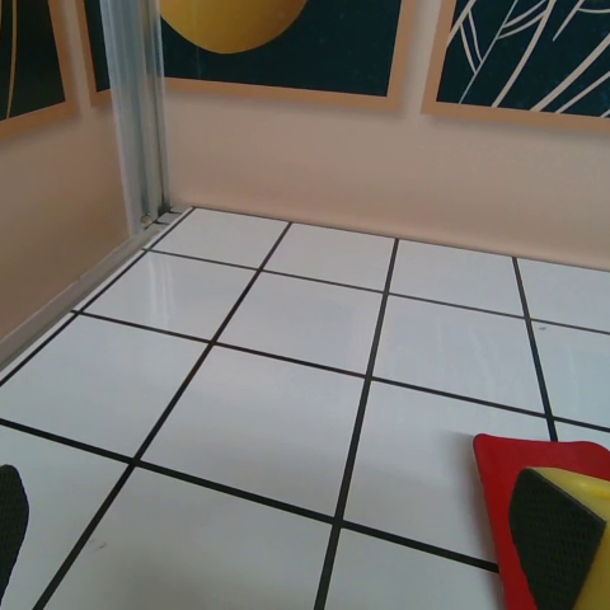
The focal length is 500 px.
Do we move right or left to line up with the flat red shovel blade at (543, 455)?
Right

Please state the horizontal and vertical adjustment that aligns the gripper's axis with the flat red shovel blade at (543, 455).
Right: 128 mm / down: 91 mm

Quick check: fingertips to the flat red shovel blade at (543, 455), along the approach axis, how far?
108 mm

